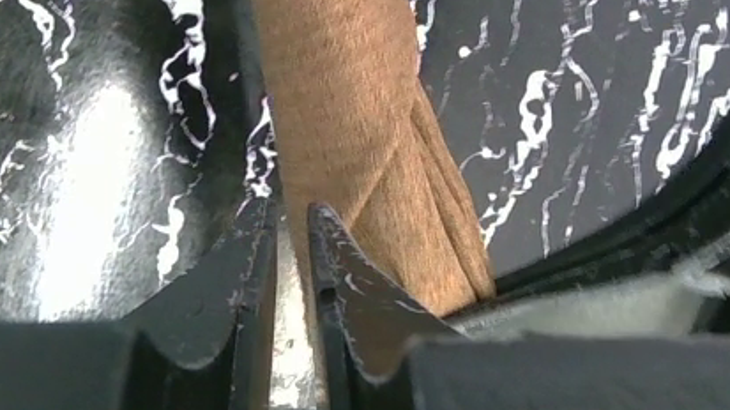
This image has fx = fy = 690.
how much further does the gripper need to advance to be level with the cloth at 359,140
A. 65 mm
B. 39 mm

B. 39 mm

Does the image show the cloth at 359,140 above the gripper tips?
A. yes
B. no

A. yes

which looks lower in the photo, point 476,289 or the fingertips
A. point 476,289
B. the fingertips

A. point 476,289

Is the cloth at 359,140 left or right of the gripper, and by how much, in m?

0.017 m to the right

